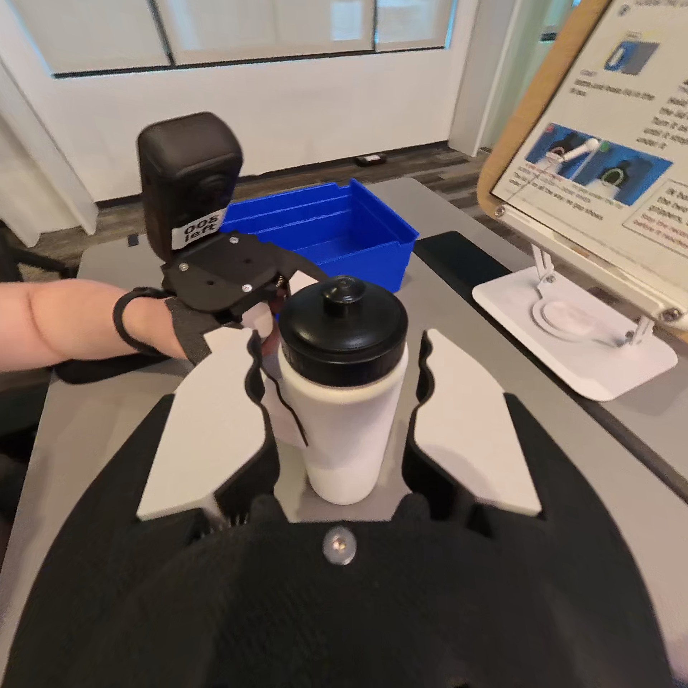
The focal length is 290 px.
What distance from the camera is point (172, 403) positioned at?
0.085 meters

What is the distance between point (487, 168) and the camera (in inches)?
14.62

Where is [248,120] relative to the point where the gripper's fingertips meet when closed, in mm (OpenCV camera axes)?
(-758, -1780, 2159)

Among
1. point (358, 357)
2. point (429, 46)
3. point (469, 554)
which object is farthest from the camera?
point (429, 46)

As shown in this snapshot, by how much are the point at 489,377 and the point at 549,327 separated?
1.267ft

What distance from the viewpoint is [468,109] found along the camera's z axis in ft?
9.109

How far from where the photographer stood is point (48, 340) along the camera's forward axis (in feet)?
1.047

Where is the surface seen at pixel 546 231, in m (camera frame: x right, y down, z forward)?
(0.216, -0.120, 0.308)

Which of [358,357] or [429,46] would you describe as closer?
[358,357]

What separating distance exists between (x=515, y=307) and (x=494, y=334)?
6.5 centimetres

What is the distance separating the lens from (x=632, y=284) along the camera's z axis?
247 mm

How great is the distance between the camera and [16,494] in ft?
1.374

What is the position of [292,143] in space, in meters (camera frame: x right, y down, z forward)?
(-0.452, -1.763, 2.539)

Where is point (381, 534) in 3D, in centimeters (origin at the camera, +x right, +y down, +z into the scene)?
(0.7, 3.4, 5.2)

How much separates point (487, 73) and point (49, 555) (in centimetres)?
366.3

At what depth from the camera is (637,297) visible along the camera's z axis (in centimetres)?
24.3

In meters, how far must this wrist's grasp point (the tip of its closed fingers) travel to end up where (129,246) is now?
0.630

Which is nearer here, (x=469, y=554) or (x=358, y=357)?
(x=469, y=554)

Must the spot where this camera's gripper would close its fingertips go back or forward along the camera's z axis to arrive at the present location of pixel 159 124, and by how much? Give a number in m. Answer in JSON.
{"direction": "back", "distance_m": 0.021}

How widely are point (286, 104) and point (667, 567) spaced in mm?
3073

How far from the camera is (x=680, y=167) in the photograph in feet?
0.760

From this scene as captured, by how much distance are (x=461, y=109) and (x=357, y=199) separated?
331.7 centimetres

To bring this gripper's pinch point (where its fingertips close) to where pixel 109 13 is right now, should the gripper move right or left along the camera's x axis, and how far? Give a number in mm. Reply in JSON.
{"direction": "left", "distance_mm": 1396}

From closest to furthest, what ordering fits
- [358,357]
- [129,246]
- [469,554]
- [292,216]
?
1. [469,554]
2. [358,357]
3. [292,216]
4. [129,246]

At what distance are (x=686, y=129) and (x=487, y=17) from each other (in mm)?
3397

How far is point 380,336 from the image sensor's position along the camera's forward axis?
12.7 cm
